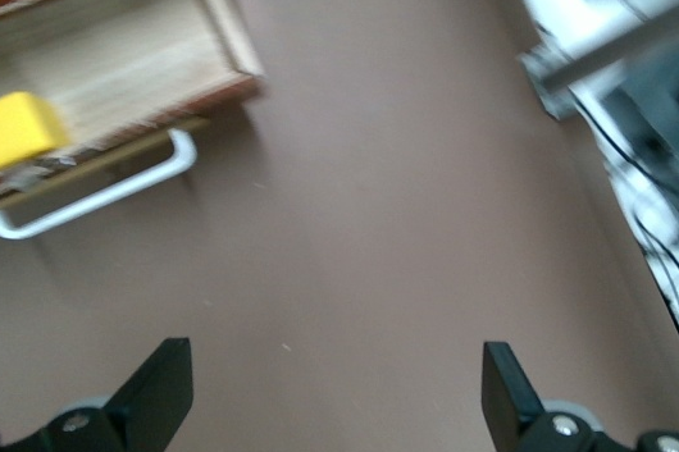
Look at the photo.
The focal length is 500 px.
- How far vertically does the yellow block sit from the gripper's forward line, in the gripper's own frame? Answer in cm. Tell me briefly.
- Move 7.0 cm up.
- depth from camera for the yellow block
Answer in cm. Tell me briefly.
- About 39.0 cm from the camera.
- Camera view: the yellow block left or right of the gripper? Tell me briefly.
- Pretty sure it's left.
